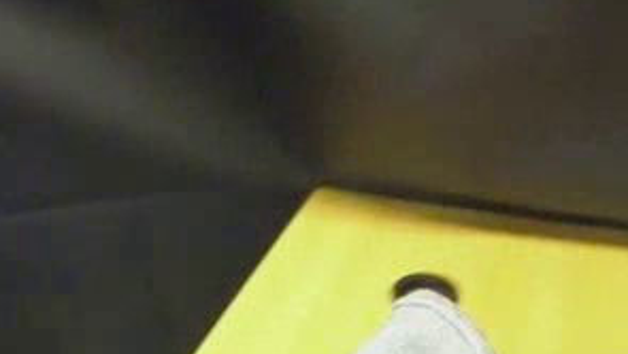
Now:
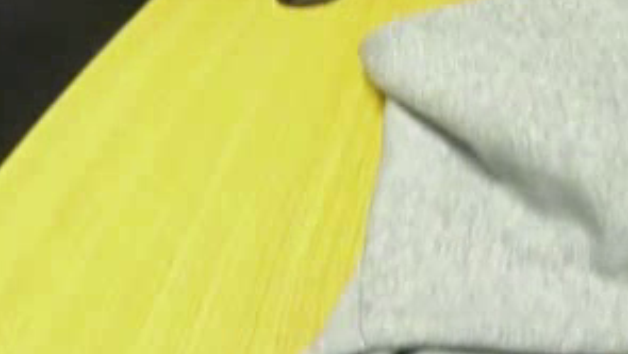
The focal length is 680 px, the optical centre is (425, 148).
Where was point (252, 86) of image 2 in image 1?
out of view
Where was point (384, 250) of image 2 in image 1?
out of view
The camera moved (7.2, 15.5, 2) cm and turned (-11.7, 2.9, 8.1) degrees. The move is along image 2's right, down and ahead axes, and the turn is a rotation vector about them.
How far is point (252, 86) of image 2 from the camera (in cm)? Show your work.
Same point in image 1: out of view, so can't triangulate
Depth by eye ≈ 41.1 cm
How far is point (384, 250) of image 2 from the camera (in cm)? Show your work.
Same point in image 1: out of view, so can't triangulate
Depth by eye ≈ 26.6 cm
